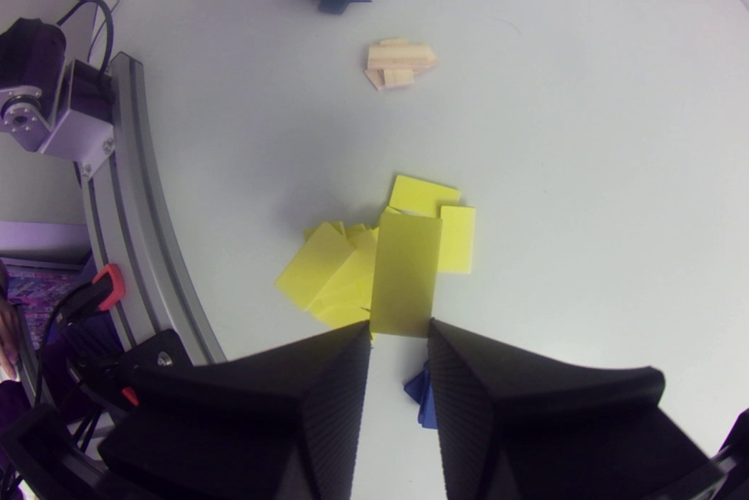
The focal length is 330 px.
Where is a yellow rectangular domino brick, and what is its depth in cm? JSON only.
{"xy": [411, 232], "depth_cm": 12.7}
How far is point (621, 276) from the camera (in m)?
0.21
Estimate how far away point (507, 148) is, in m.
0.21
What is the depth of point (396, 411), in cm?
21.3
